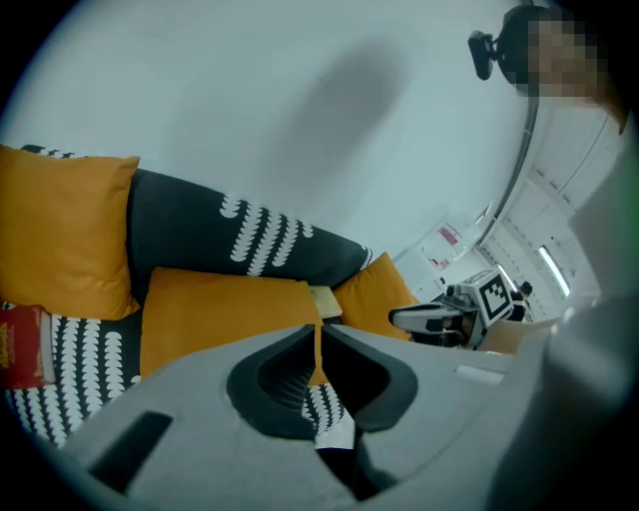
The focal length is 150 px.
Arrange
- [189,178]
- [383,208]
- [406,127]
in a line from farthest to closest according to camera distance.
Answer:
[383,208] → [406,127] → [189,178]

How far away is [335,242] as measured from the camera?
65.2 centimetres

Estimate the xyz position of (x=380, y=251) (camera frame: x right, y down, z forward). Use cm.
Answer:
(40.4, -1.2, 96.4)

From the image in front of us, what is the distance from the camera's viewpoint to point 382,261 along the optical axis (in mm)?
747

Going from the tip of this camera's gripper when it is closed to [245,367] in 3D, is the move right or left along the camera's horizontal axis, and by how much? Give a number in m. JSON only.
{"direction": "left", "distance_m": 0.040}

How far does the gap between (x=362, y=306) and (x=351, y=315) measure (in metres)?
0.068

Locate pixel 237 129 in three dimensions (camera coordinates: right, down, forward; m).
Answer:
(-0.186, -0.277, 0.255)

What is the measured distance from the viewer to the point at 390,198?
0.624 meters

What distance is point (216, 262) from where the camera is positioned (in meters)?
0.386

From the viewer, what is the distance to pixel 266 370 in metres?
0.056

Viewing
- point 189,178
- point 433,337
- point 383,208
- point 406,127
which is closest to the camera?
point 433,337

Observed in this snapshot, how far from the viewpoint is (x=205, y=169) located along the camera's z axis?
283 millimetres

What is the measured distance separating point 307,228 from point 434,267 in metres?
1.052

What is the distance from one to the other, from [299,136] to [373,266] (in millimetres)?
659

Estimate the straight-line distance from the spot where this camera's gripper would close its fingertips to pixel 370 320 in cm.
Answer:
60.8

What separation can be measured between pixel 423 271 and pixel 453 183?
66.4cm

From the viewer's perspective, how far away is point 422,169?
1.822 ft

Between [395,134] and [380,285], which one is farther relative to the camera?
[380,285]

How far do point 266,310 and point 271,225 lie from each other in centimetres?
25.2

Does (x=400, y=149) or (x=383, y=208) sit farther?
(x=383, y=208)

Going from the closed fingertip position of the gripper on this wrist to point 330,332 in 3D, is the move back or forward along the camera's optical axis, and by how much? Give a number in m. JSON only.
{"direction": "back", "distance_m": 0.021}

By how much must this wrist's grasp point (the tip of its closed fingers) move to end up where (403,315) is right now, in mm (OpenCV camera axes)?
(125, 47, 102)

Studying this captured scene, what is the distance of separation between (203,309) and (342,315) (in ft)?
1.944

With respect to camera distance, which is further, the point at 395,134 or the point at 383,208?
the point at 383,208

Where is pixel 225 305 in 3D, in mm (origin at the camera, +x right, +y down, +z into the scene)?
(-241, 135, 334)

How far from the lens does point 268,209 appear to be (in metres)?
0.445

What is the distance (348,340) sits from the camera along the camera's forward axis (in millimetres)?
77
